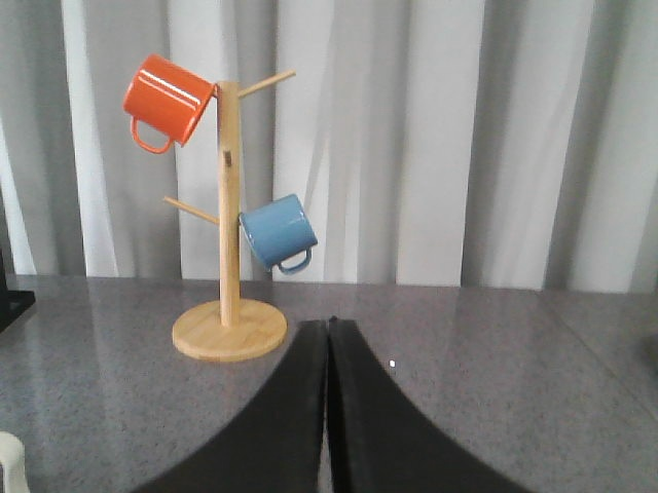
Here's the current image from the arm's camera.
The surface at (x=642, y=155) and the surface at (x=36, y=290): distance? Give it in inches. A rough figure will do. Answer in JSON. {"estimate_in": 33}
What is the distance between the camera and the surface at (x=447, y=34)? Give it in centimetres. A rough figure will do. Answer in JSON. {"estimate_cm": 63}
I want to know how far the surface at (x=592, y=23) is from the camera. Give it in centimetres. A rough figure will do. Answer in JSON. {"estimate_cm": 65}
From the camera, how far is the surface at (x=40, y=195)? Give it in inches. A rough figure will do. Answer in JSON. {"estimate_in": 28}
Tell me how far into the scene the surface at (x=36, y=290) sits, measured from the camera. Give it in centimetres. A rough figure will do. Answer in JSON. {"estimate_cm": 69}
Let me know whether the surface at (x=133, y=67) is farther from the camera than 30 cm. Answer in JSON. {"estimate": true}
